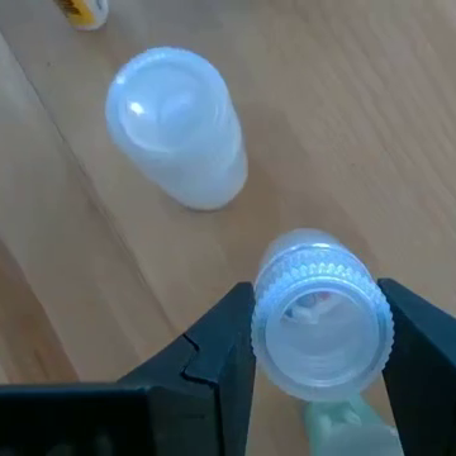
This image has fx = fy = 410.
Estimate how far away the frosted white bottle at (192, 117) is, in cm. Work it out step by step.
True size ≈ 3.1 cm
Endpoints: (139, 168), (226, 86)
Size in pixels = √((226 - 139)² + (168 - 86)²) = 120 px
Distance from the camera = focal length · true size / size in pixels = 410 · 3.1 / 120 = 10.6 cm
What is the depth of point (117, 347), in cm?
29.5
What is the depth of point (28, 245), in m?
0.302
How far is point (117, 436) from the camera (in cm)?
3.5
